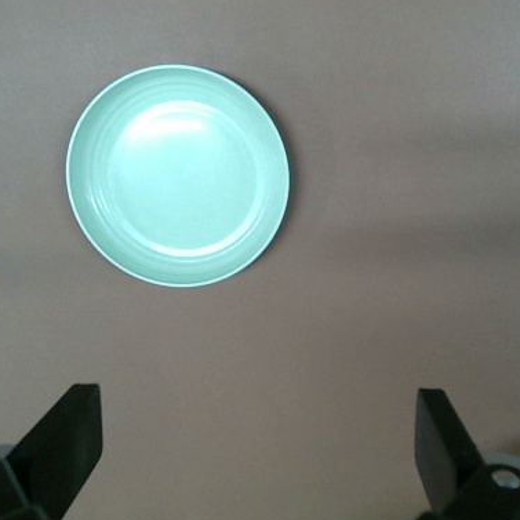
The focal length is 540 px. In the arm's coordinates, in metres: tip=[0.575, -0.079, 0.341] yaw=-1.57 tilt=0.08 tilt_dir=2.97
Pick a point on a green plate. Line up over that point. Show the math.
Green plate: at (178, 175)
Spot straight below the gripper: (288, 216)
Error right in the picture ≈ -0.100 m
Error up in the picture ≈ 0.041 m
Picture right, in the arm's axes = (cos(yaw), sin(yaw)) = (cos(-1.57), sin(-1.57)) = (0.001, -1.000)
Picture up, in the arm's axes = (-sin(yaw), cos(yaw)) = (1.000, 0.001)
Move = error right × picture right + error up × picture up = -0.100 × (0.001, -1.000) + 0.041 × (1.000, 0.001) = (0.041, 0.100) m
Target = tip + move = (0.575, -0.079) + (0.041, 0.100) = (0.616, 0.021) m
Length of the move = √(0.041² + 0.100²) = 0.108 m
Already lined up (within 0.02 m)? 0.108 ≥ 0.02, so no
